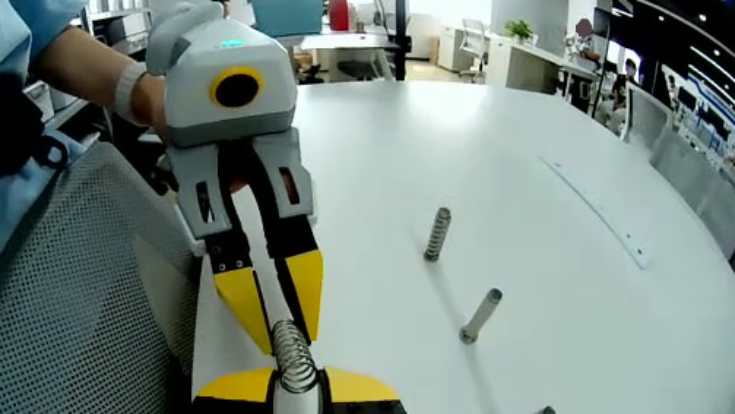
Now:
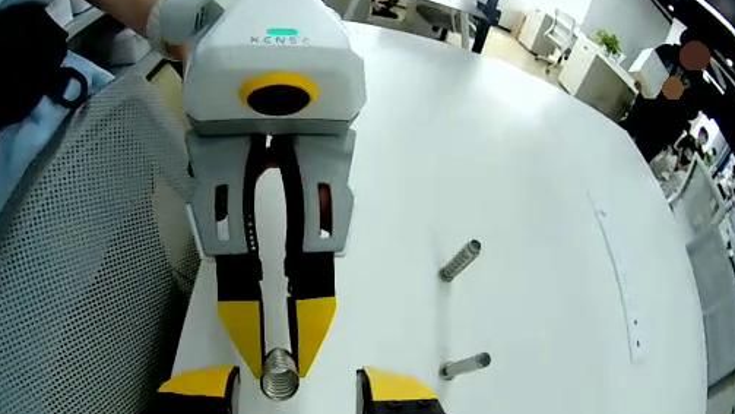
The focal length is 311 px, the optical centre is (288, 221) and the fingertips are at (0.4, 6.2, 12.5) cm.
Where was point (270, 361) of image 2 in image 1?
[277, 336]
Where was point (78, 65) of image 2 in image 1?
[57, 136]
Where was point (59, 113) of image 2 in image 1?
[45, 173]
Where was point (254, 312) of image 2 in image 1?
[250, 281]
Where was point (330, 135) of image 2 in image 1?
[279, 132]
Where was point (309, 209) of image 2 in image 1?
[276, 188]
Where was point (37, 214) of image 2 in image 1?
[32, 267]
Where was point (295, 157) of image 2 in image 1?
[256, 153]
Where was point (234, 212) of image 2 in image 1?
[215, 202]
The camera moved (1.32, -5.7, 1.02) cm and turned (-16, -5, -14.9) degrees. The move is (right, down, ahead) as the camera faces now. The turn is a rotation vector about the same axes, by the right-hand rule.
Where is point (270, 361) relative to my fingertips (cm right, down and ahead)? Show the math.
Match in image 1: (277, 336)
Lens distortion: small
Without the rotation = (277, 336) rotated by (16, 5, 14.9) degrees = (287, 242)
Disparity in y = 242 − 361 = -119 px
Pixels from centre = 242 − 221 = 21 px
Depth = (focal length × move down − pixels from centre × move ahead) / disparity = (311 × (-5.7) − 21 × 1.02) / (-119) = (-1772.7 − 21.42) / (-119) = -1794.12 / (-119) = 15.1 cm
Right of the camera ≈ -1.0 cm
Down from the camera ≈ 7.3 cm
Offset = (right, down, depth) − fingertips = (-1.0, 7.3, 15.1) − (0.4, 6.2, 12.5) = (-1.4, 1.1, 2.6) cm
Would the fingertips close on that exact spot? no
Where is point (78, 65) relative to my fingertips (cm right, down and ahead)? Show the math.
Match in image 1: (57, 136)
Lens distortion: significant, but it mostly cancels in the depth
Without the rotation = (57, 136) rotated by (16, 5, 14.9) degrees = (109, -20)
Disparity in y = -20 − 65 = -85 px
Pixels from centre = -20 − 221 = -241 px
Depth = (focal length × move down − pixels from centre × move ahead) / disparity = (311 × (-5.7) − (-241) × 1.02) / (-85) = (-1772.7 − (-245.82)) / (-85) = -1526.88 / (-85) = 18.0 cm
Right of the camera ≈ -16.6 cm
Down from the camera ≈ -12.4 cm
Offset = (right, down, depth) − fingertips = (-16.6, -12.4, 18.0) − (0.4, 6.2, 12.5) = (-17.0, -18.6, 5.5) cm
Would the fingertips close on that exact spot? no
